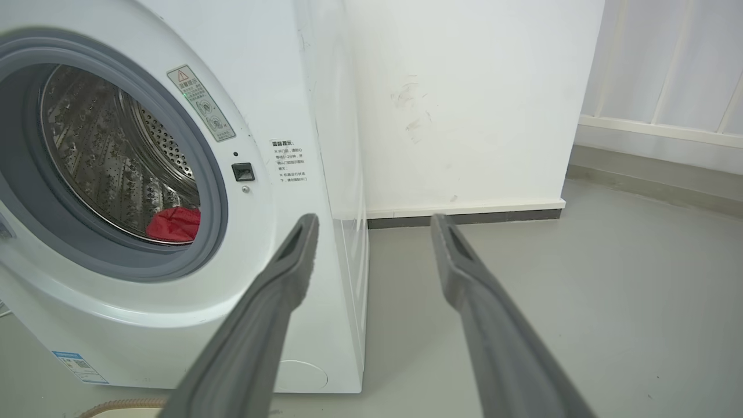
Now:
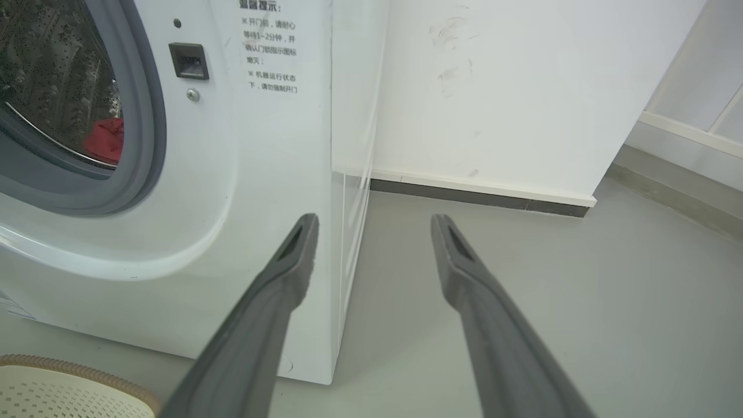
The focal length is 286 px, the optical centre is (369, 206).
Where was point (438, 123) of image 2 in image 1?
[414, 164]
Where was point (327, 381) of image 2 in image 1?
[358, 390]
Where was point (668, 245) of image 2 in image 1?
[640, 228]
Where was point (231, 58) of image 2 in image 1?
[270, 169]
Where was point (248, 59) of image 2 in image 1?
[279, 168]
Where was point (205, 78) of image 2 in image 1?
[253, 179]
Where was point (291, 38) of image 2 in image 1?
[300, 155]
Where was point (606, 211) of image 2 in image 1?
[580, 208]
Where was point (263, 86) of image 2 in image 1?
[288, 180]
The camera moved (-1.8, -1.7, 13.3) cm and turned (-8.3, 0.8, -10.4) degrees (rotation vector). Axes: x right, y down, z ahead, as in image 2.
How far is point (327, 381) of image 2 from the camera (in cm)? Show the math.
Match in image 1: (358, 390)
Lens distortion: small
Without the rotation = (358, 390) rotated by (8.3, -0.8, 10.4) degrees = (328, 332)
Shift in y = 332 - 381 = -49 px
Pixels from centre = 332 - 206 = 126 px
Depth = (focal length · move down - pixels from centre · move ahead) / shift = (286 · (-1.7) - 126 · 13.3) / (-49) = (-486.2 - 1675.8) / (-49) = -2162 / (-49) = 44.1 cm
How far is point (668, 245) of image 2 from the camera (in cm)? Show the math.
Match in image 1: (640, 228)
Lens distortion: too large to triangulate
Estimated depth ≈ 82.2 cm
